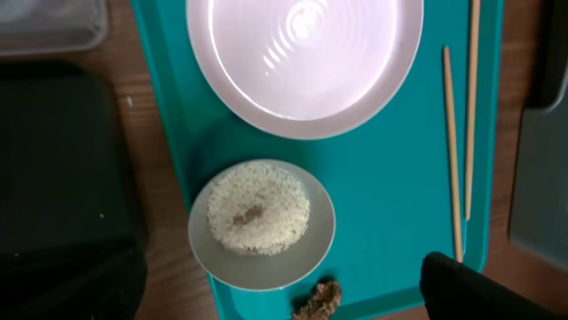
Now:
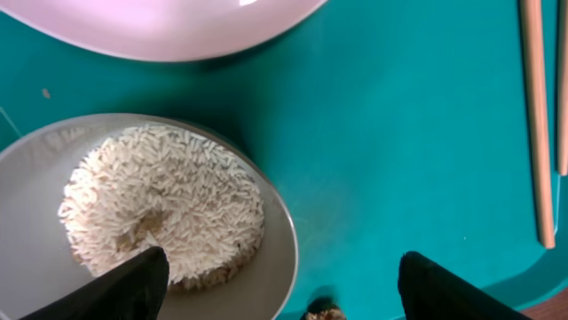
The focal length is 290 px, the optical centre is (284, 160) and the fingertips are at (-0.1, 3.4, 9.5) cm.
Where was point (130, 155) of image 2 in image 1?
[251, 175]
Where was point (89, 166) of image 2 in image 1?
[228, 178]
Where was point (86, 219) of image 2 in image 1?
[220, 205]
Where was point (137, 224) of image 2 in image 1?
[246, 211]
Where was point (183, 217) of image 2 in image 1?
[271, 211]
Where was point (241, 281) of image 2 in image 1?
[289, 253]
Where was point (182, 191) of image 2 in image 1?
[273, 198]
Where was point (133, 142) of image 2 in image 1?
[253, 169]
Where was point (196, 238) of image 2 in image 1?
[275, 224]
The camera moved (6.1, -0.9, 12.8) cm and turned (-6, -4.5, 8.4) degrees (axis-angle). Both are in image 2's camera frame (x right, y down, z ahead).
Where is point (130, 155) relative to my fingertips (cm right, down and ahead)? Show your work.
Same point in image 1: (251, 175)
Lens distortion: small
With the camera's turn undone = (251, 175) rotated by (6, 4.5, -8.4) degrees = (274, 148)
Shift in x = 274 - 130 = 144 px
Pixels from centre = 274 - 284 = -10 px
Depth = (focal length × move right - pixels from centre × move ahead) / shift = (290 × 6.1 - (-10) × 12.8) / 144 = (1769 - (-128)) / 144 = 1897 / 144 = 13.2 cm
Right of the camera = (x - centre x) × depth / focal length = (130 - 284) × 13.2 / 290 = -7.0 cm
Down from the camera = (y - centre y) × depth / focal length = (155 - 160) × 13.2 / 290 = -0.2 cm
Offset = (right, down, depth) - fingertips = (-7.0, -0.2, 13.2) - (-0.1, 3.4, 9.5) = (-6.9, -3.6, 3.7) cm
Between the fingers? no
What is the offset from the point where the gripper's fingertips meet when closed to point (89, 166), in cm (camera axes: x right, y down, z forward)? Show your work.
Same point in image 1: (228, 178)
Lens distortion: small
With the camera's turn undone = (228, 178) rotated by (6, 4.5, -8.4) degrees = (252, 154)
Shift in x = 252 - 89 = 163 px
Pixels from centre = 252 - 284 = -32 px
Depth = (focal length × move right - pixels from centre × move ahead) / shift = (290 × 6.1 - (-32) × 12.8) / 163 = (1769 - (-409.6)) / 163 = 2178.6 / 163 = 13.4 cm
Right of the camera ≈ -9.2 cm
Down from the camera ≈ 0.3 cm
Offset = (right, down, depth) - fingertips = (-9.2, 0.3, 13.4) - (-0.1, 3.4, 9.5) = (-9.1, -3.1, 3.9) cm
Between the fingers? no
